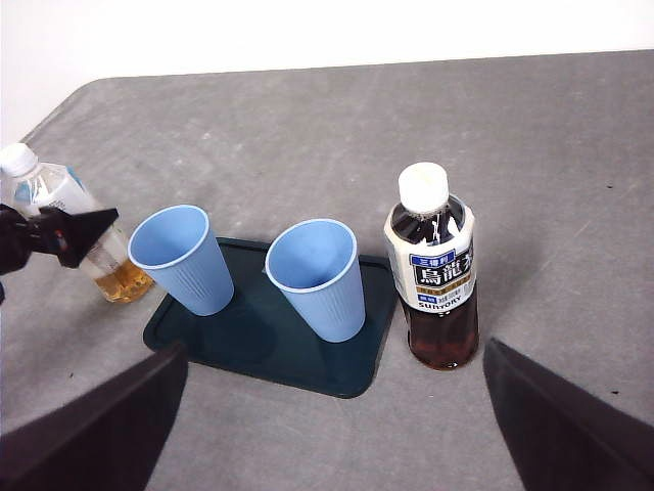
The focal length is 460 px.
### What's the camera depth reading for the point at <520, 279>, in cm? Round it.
46

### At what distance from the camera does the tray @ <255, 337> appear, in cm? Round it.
48

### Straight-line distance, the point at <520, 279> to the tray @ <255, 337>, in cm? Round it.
28

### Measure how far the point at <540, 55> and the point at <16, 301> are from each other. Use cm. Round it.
81

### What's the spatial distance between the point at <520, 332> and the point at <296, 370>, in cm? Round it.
21

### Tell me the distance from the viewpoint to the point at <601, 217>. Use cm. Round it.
49

